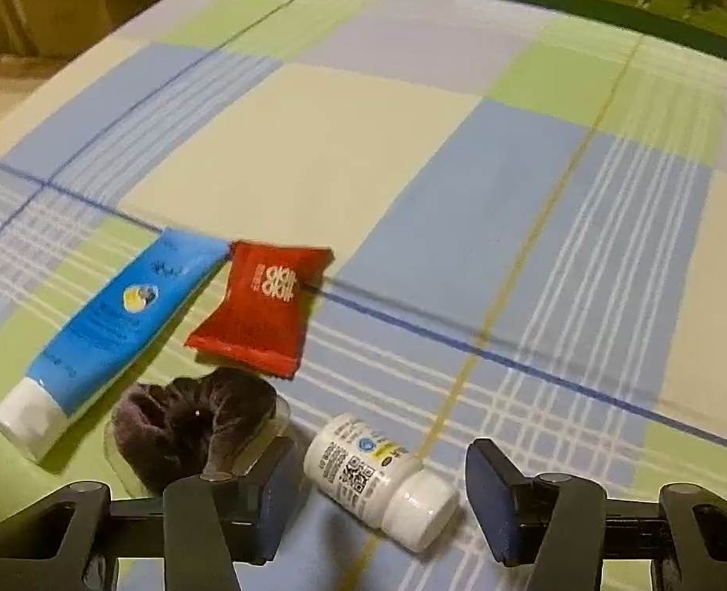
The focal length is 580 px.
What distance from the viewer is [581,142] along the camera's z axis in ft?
1.02

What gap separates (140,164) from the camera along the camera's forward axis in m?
0.34

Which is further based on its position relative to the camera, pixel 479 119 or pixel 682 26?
pixel 682 26

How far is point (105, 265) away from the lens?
0.930ft

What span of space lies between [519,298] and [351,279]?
7.4 centimetres

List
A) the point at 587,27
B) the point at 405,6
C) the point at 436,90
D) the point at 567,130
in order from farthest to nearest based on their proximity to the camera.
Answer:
the point at 405,6 → the point at 587,27 → the point at 436,90 → the point at 567,130

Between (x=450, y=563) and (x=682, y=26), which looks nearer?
(x=450, y=563)

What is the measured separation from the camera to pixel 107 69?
0.43 m

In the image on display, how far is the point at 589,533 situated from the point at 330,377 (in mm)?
163

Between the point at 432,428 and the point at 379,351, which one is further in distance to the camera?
the point at 379,351

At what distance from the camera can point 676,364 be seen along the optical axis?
0.22 meters

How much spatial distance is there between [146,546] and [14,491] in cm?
16.4

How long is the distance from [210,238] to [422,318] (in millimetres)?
116

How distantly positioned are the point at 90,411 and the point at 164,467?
0.07 meters

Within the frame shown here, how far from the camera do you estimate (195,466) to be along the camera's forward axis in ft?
0.59

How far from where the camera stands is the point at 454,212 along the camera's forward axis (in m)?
0.28

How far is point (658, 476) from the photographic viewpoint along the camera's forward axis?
18.8 centimetres

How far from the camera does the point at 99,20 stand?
989 millimetres

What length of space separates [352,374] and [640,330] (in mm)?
122

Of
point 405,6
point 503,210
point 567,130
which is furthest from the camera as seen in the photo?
point 405,6

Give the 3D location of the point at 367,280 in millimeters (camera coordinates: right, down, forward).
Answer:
(2, -7, 260)

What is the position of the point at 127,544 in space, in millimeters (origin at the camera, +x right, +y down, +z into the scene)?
(-39, 40, 84)

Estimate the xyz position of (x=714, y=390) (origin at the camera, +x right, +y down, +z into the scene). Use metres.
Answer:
(0.142, 0.038, 0.207)
